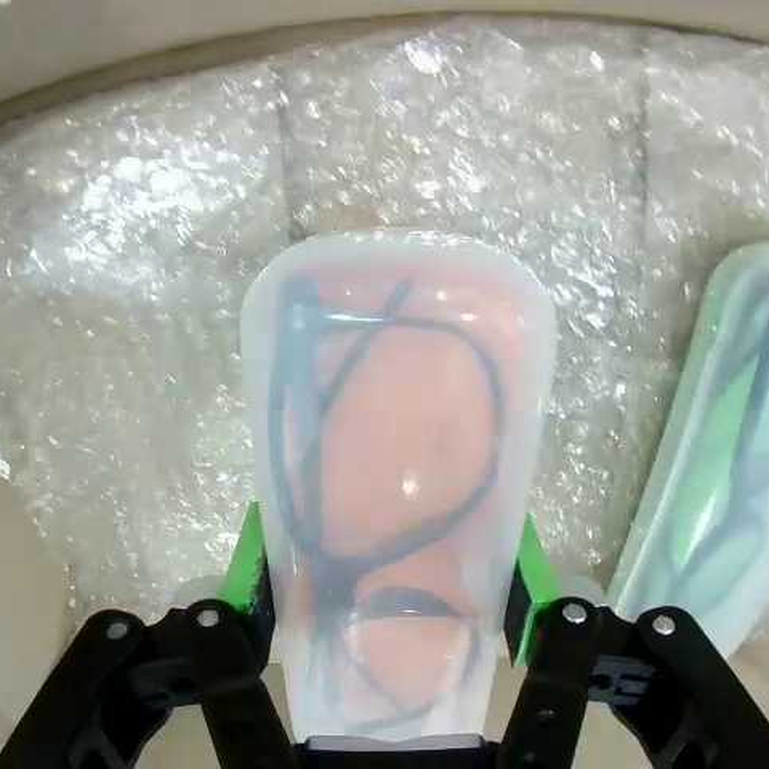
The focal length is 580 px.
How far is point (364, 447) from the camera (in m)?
0.114
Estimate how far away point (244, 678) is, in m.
0.086
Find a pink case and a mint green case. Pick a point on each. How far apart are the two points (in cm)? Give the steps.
Pink case: pixel (396, 465), depth: about 11.5 cm
Mint green case: pixel (755, 433), depth: about 14.6 cm
Gap in the image plane: about 10.4 cm
Depth gap = 14.6 - 11.5 = 3.1 cm
Distance = sqrt(gap in the image plane^2 + depth gap^2) = sqrt(10.4^2 + 3.1^2) = 10.9 cm
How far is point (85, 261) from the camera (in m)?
0.149
